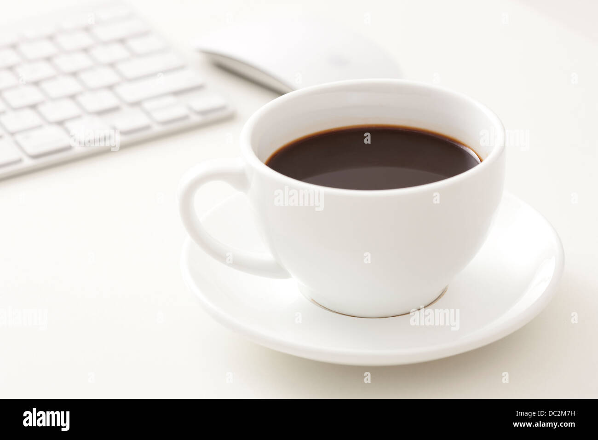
the white ceramic cup seen at (360, 222) aperture needed: 11.0 centimeters
longest extent of the keyboard key seen at (158, 85): 4.2 centimeters
the white saucer / the cup rim seen at (347, 191) larger: The white saucer
the white saucer seen at (382, 340) distance from the cup rim seen at (347, 191): 5.6 centimeters
